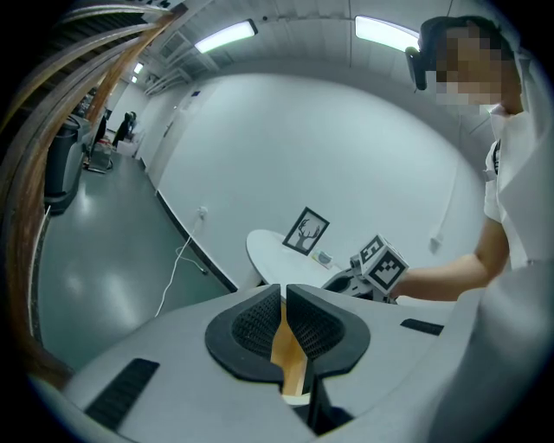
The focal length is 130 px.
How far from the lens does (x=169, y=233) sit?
3.843 feet

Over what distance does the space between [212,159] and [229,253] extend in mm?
970

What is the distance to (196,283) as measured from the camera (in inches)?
34.90

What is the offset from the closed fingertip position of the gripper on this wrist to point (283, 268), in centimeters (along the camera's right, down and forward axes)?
(0.1, 9.3, 27.5)

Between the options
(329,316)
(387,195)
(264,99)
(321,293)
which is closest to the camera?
(329,316)

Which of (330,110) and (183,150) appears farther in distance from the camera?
(183,150)

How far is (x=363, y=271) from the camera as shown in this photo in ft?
0.616

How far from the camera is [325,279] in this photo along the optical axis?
49.7cm

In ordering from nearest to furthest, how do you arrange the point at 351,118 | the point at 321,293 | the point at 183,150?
the point at 321,293 → the point at 351,118 → the point at 183,150

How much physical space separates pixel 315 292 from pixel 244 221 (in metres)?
0.990

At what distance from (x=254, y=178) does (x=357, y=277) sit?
39.01 inches

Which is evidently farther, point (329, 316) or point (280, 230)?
point (280, 230)

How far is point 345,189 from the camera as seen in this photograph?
807 millimetres

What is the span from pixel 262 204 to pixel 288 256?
576 millimetres

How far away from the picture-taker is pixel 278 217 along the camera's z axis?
3.086ft

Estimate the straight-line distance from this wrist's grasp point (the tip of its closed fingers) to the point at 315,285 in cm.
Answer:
34.3

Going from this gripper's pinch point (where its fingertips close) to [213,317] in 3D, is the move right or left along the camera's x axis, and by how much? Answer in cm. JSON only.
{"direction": "left", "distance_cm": 4.4}

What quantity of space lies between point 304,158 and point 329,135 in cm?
27.4

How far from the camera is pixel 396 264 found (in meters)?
0.169

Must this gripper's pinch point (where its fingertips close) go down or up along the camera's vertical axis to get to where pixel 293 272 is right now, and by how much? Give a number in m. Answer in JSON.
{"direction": "down", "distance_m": 0.112}

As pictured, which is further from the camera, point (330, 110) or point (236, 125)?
point (236, 125)

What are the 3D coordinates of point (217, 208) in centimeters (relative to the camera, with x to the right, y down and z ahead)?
(-57.3, -11.7, 112.5)

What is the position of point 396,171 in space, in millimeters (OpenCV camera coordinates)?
(804, -340, 697)

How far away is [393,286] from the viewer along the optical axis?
16.9cm

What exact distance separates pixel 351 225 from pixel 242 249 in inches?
32.45

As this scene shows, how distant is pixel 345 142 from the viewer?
2.667ft

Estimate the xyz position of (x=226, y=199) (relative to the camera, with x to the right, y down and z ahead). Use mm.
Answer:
(-478, -190, 1100)
